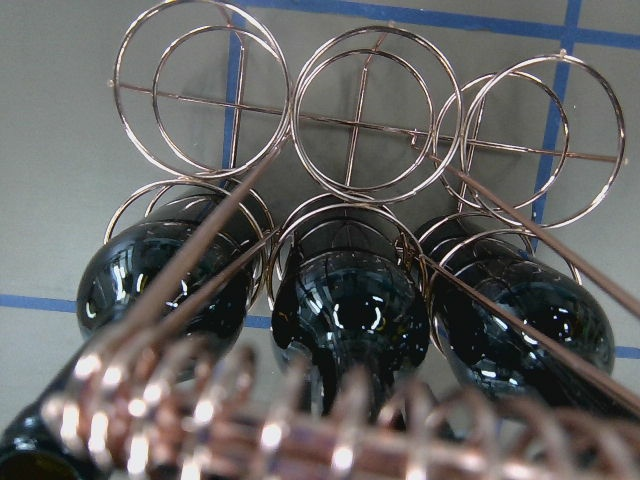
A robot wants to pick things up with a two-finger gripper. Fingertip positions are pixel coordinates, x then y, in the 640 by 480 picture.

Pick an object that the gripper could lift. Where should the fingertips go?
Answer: [[112, 57], [153, 70]]

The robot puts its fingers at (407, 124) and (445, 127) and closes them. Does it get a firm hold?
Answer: Yes

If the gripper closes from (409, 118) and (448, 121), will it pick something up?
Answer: Yes

